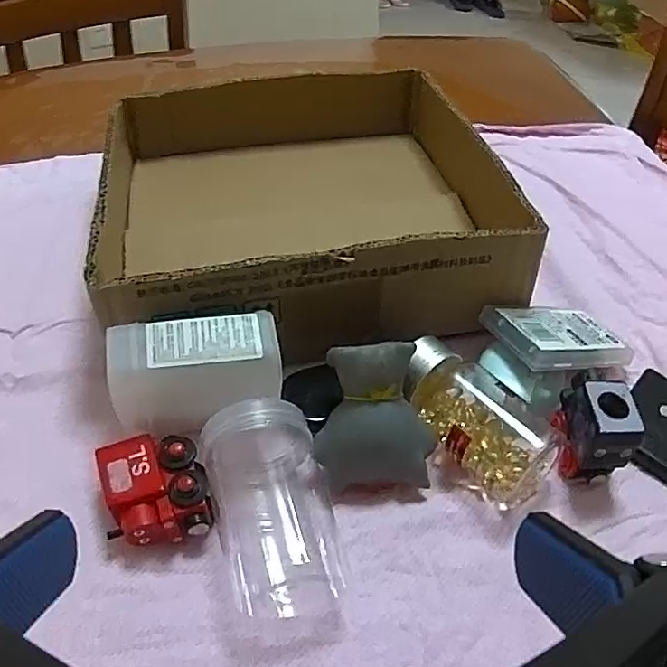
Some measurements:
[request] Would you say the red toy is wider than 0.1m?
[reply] no
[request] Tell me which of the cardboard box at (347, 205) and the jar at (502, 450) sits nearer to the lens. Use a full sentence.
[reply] From the camera's viewpoint, the closer of the cardboard box at (347, 205) and the jar at (502, 450) is the jar.
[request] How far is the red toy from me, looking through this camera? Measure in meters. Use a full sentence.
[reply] From the lens, the red toy is about 0.30m away.
